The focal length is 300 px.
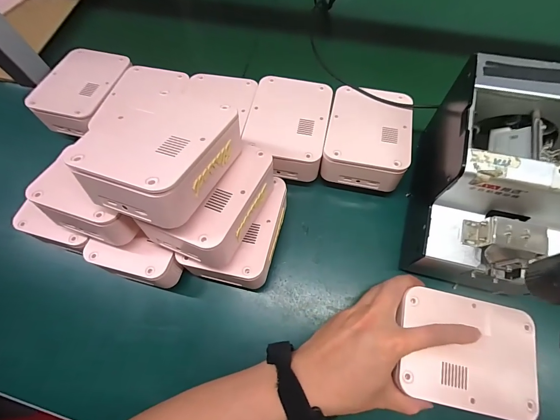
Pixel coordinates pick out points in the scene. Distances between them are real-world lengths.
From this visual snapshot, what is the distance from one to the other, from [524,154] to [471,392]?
215 millimetres

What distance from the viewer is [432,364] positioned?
0.270 meters

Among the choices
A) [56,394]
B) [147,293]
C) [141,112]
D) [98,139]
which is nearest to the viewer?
[98,139]

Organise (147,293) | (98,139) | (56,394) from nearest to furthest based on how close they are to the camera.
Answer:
(98,139) < (147,293) < (56,394)

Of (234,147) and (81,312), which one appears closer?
(234,147)

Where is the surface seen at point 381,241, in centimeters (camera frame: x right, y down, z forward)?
(12.5, 4.0, 37.5)

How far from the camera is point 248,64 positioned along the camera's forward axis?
0.512 metres

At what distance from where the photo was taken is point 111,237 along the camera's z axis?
29.7 cm

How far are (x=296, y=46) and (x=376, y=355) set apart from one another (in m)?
0.493

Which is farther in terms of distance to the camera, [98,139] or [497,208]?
[497,208]

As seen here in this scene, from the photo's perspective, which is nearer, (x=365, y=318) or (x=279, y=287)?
(x=365, y=318)

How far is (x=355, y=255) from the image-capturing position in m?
0.374

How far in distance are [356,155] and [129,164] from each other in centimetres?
23.3

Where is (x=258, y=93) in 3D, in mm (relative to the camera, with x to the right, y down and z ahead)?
(-28, -149, 399)

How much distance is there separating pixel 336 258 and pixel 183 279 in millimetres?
187

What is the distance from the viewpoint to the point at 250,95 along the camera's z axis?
1.325ft

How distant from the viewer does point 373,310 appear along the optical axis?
10.98 inches

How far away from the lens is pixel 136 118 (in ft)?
0.906

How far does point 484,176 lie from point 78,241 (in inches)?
15.86

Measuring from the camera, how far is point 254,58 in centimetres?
52.6

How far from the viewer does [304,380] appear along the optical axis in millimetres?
250

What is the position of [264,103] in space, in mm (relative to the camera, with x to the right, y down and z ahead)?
(-20, -134, 391)

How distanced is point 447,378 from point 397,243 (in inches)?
5.94
